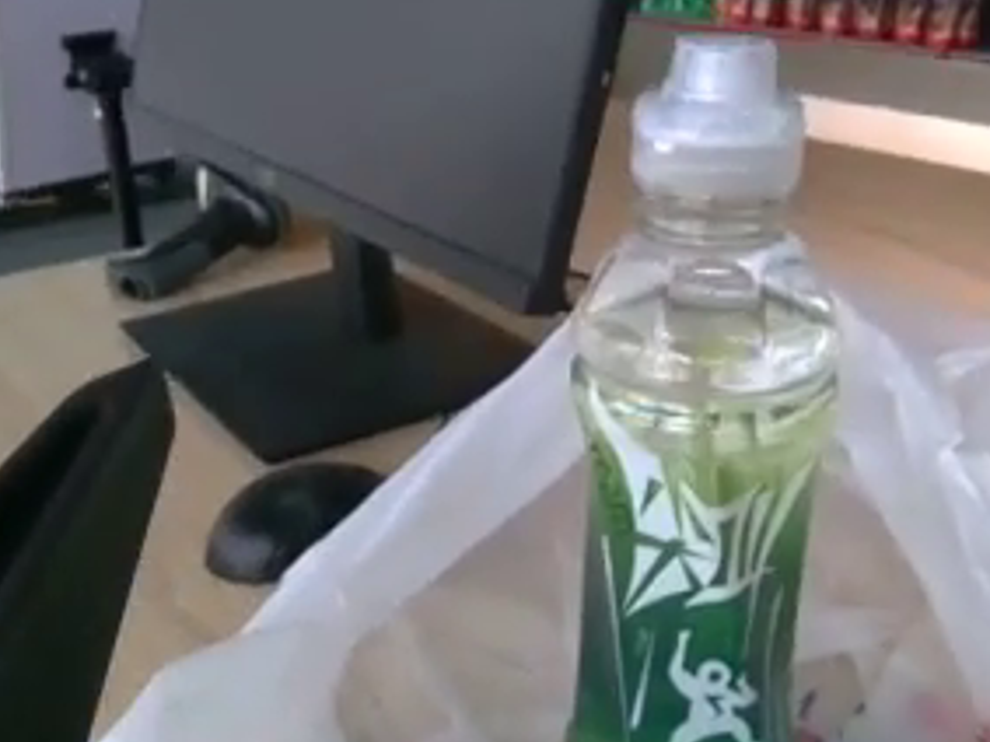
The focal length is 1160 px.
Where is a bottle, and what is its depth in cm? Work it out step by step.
Position in the image: (708, 316)
Endpoints: (590, 456), (817, 460)
Apparent span = sqrt((817 - 590)**2 + (460 - 456)**2) = 227 px
Real span ~ 5.5 cm
Depth = focal length * real span / apparent span = 1160 * 5.5 / 227 = 28.1 cm
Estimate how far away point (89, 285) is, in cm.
80.6
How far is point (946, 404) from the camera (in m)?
0.359
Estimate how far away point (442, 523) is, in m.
0.393
